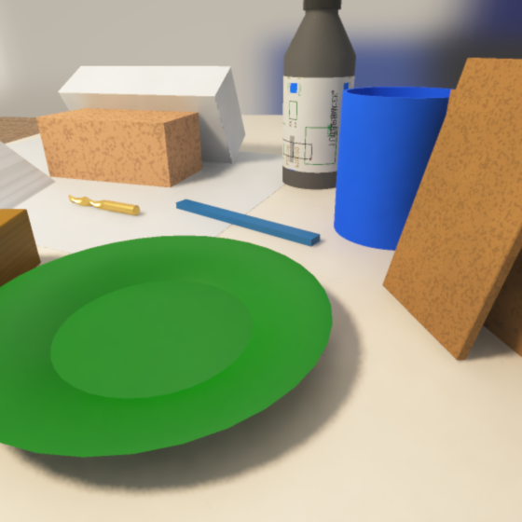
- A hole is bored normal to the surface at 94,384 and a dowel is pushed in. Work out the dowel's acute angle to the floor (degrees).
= 90
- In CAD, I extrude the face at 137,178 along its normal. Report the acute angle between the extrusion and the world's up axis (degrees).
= 90
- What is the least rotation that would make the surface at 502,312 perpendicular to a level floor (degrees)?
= 0
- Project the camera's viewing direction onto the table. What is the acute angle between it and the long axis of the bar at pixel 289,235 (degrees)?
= 53
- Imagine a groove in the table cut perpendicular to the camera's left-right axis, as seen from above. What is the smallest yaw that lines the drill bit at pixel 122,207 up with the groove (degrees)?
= 64
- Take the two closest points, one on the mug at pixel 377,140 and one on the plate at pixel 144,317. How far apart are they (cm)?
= 6.8
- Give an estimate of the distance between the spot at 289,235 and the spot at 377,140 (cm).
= 7.8
